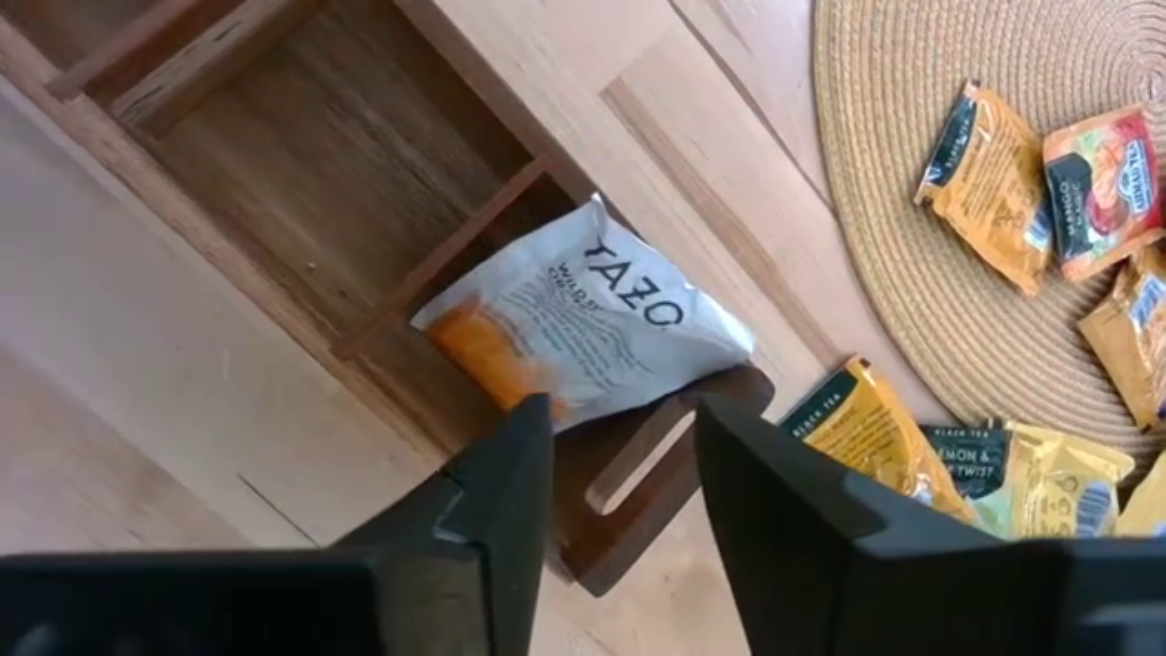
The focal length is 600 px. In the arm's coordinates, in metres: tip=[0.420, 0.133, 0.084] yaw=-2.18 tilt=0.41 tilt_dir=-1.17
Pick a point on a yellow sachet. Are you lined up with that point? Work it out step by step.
Yellow sachet: at (1066, 472)
Spot straight below the gripper: (569, 386)
Offset right in the image ≈ 0.220 m
Offset up in the image ≈ -0.046 m
Image right, in the arm's axes = (cos(yaw), sin(yaw)) = (cos(-2.18), sin(-2.18)) = (-0.572, -0.820)
Image up, in the arm's axes = (-sin(yaw), cos(yaw)) = (0.820, -0.572)
Move = offset right * image right + offset up * image up = 0.220 * (-0.572, -0.820) + (-0.046) * (0.820, -0.572) = (-0.164, -0.154) m
Goal = tip + move = (0.420, 0.133) + (-0.164, -0.154) = (0.256, -0.021) m
Length of the move = sqrt((-0.164)^2 + (-0.154)^2) = 0.225 m
Lined up (within 0.02 m)? 0.225 >= 0.02, so no
